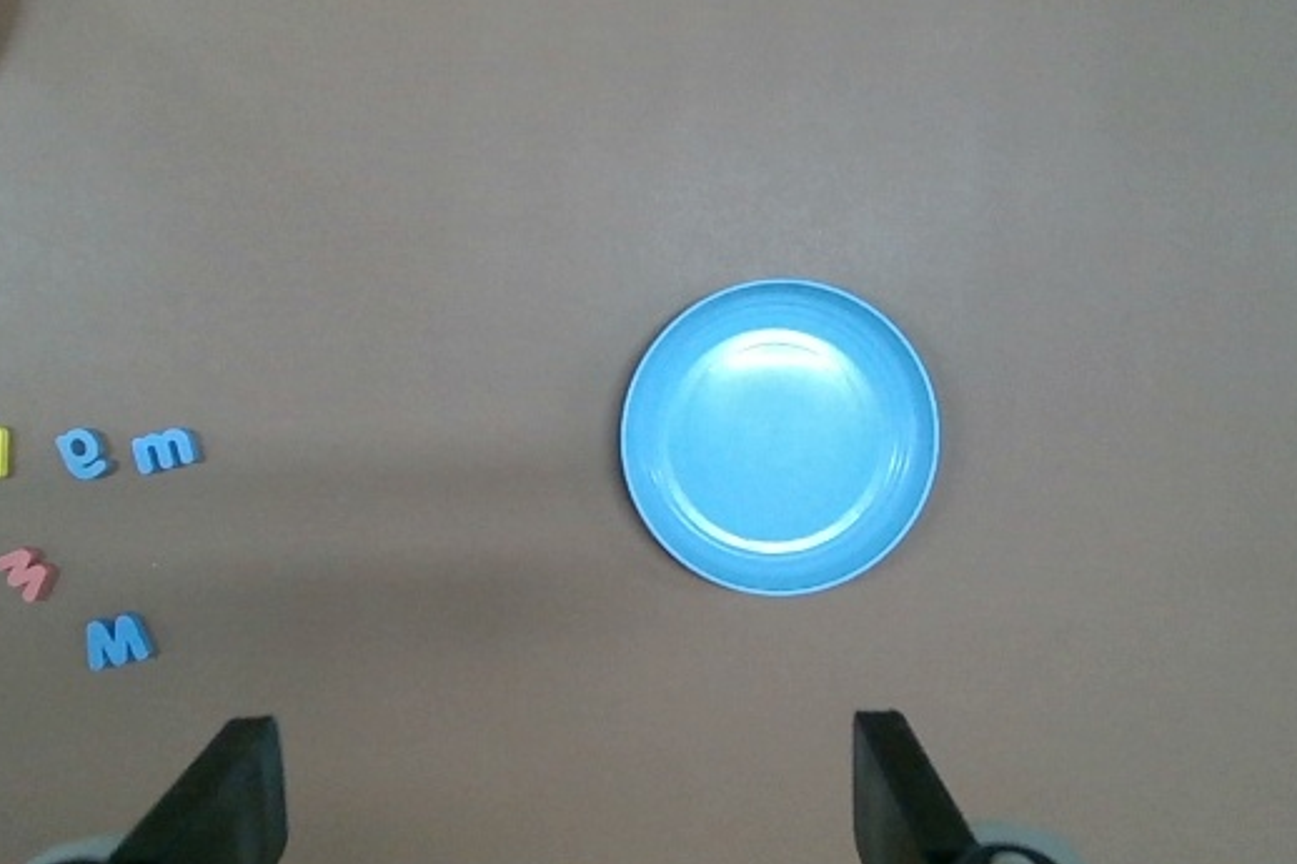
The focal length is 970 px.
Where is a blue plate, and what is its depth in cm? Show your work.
Location: (782, 419)
Edges: (622, 438), (937, 438)
Span in the image = 937 - 622 = 315 px
Physical span ≈ 19.9 cm
Depth = focal length × physical span / span in the image = 970 × 19.9 / 315 = 61.3 cm
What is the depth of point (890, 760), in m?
0.130
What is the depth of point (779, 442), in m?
0.624
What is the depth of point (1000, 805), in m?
0.638
